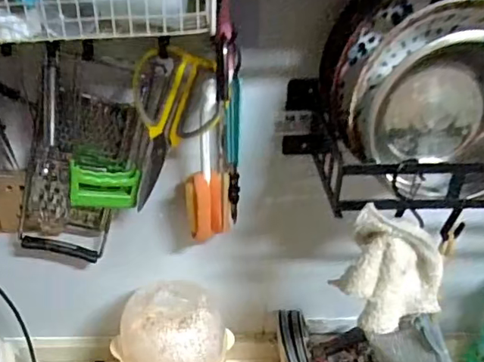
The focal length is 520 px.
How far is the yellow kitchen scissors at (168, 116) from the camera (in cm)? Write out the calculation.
Opposite edges: (142, 56), (147, 200)
Real size parallel to the image plane ≈ 15.7 cm
Apparent size = √((147 − 142)² + (200 − 56)²) = 144 px
Distance = focal length × real size ÷ apparent size = 520 × 15.7 ÷ 144 = 56.7 cm
